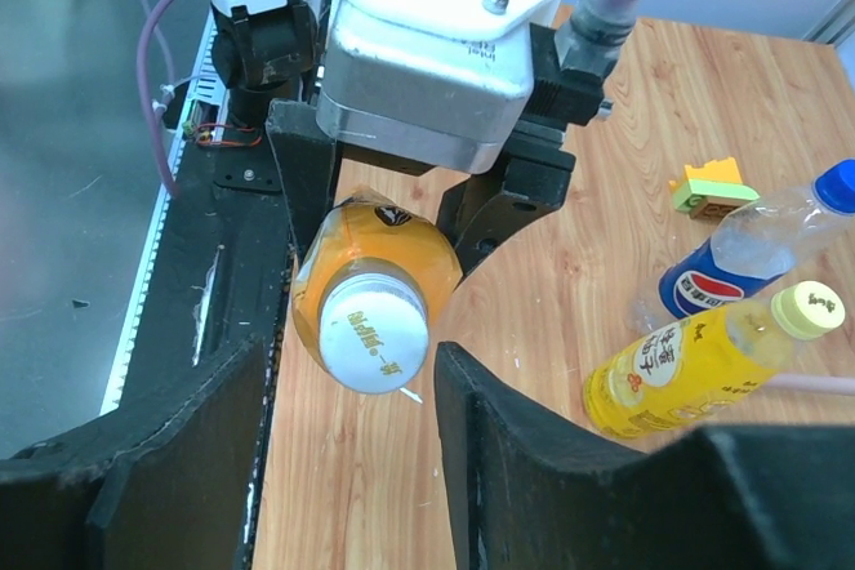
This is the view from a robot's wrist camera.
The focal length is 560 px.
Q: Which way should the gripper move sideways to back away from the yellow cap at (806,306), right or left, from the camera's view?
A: left
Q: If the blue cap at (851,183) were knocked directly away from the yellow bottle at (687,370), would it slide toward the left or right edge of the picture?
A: right
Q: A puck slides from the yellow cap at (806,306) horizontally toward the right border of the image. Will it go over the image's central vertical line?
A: no
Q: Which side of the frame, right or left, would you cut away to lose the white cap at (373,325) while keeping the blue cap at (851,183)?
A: left
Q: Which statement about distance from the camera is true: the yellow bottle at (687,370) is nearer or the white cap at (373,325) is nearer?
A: the white cap is nearer
